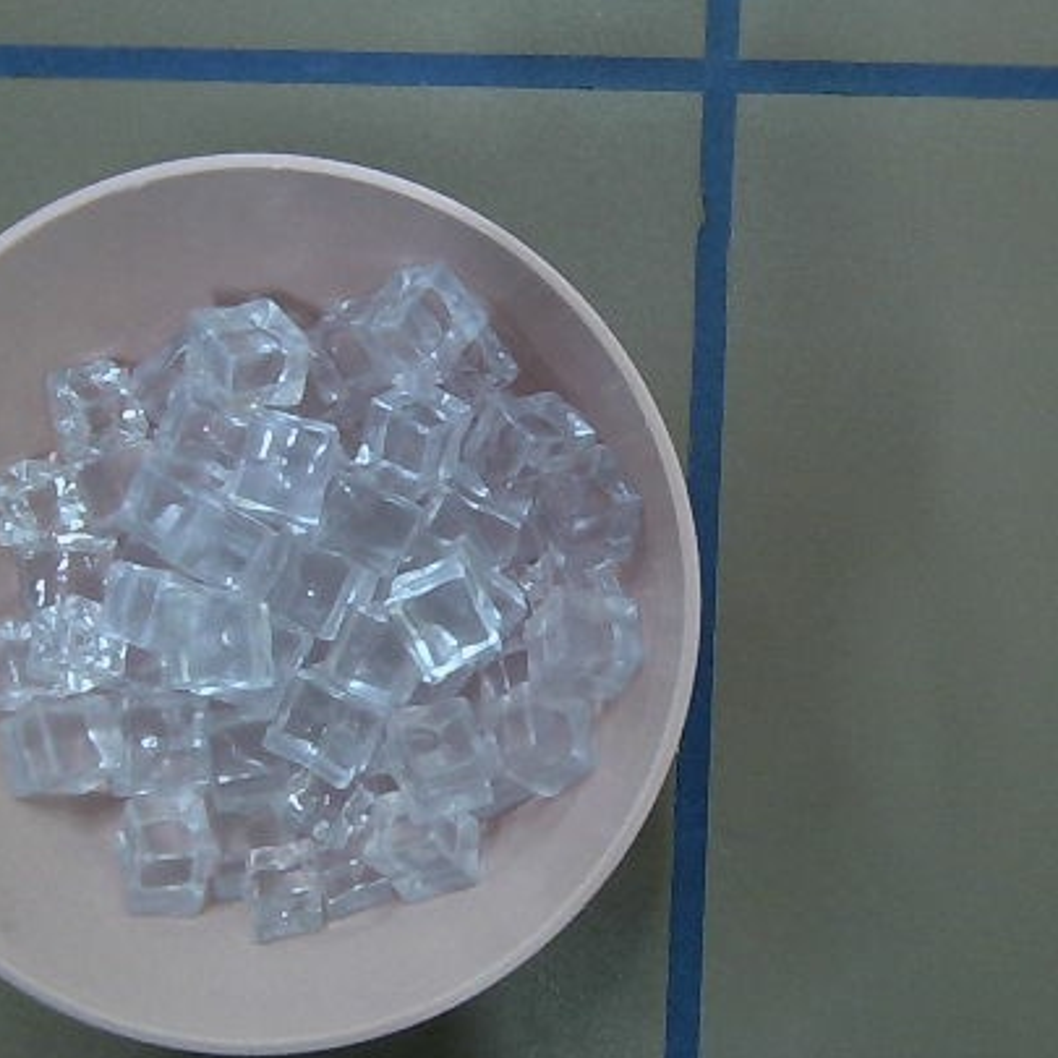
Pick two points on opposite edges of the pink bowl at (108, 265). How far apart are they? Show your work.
Physical span ~ 20.1 cm
Edges: (254, 155), (254, 1051)
Apparent span = 1051 - 155 = 896 px
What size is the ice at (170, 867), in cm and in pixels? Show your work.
Physical span ~ 3.1 cm
Edges: (161, 795), (176, 914)
Apparent span = sqrt((176 - 161)**2 + (914 - 795)**2) = 120 px
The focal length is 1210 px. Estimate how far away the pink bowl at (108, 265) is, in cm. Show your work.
Depth = focal length * physical span / apparent span = 1210 * 20.1 / 896 = 27.1 cm
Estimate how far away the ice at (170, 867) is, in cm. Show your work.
Depth = focal length * physical span / apparent span = 1210 * 3.1 / 120 = 31.3 cm
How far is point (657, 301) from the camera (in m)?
0.36
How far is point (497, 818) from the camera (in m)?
0.32
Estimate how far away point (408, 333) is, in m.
0.31
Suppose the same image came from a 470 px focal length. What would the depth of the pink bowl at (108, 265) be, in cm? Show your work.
Depth = focal length * physical span / apparent span = 470 * 20.1 / 896 = 10.5 cm
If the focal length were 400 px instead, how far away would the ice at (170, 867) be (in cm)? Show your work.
Depth = focal length * physical span / apparent span = 400 * 3.1 / 120 = 10.3 cm
